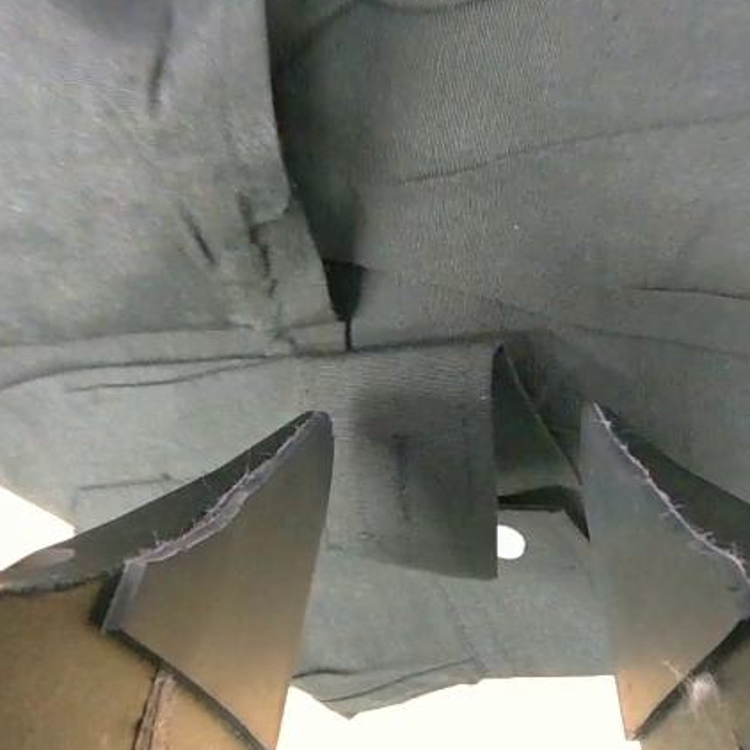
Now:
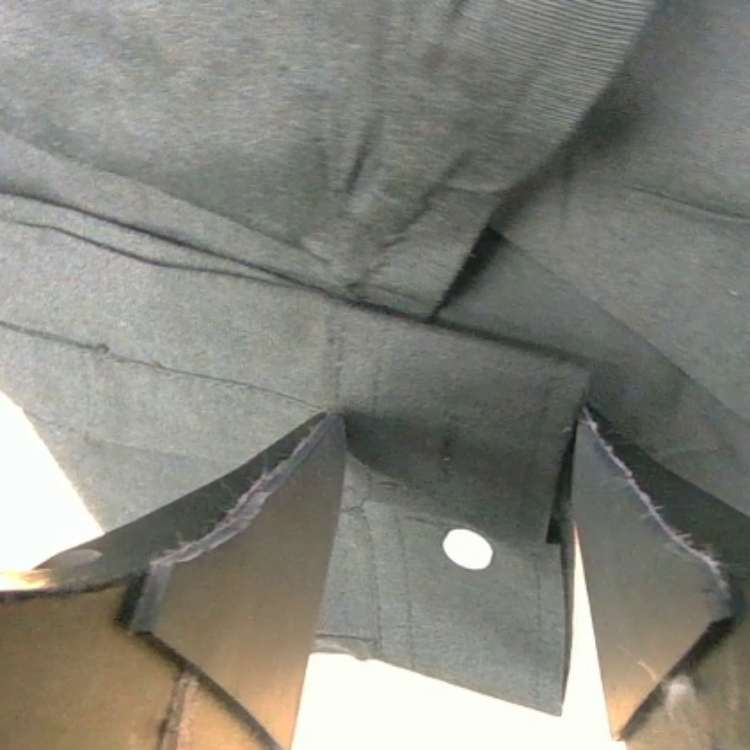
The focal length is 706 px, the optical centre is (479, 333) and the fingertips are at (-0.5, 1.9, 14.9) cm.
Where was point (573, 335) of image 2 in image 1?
[452, 321]
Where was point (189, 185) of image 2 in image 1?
[134, 318]
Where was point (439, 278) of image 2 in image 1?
[319, 294]
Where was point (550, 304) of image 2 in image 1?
[421, 304]
